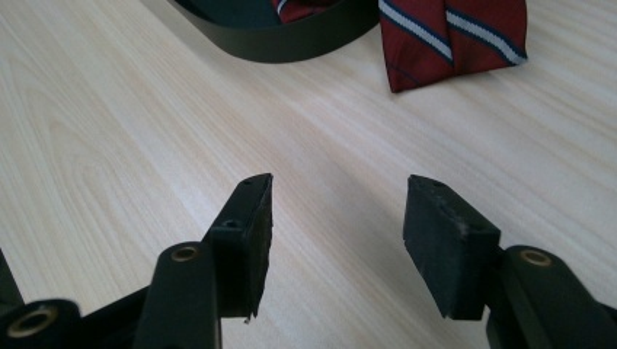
Operator: Estimate the true distance between the point at [405, 188] and the point at [594, 218]. No need to be exact.
Robot: Approximately 0.07m.
Operator: How far back from the lens is the point at [405, 188]? No need to be exact.
Robot: That's 0.15m.
Operator: What depth would a depth sensor at the camera report for the point at [416, 329]? No need to be exact.
Robot: I'd say 0.13m.
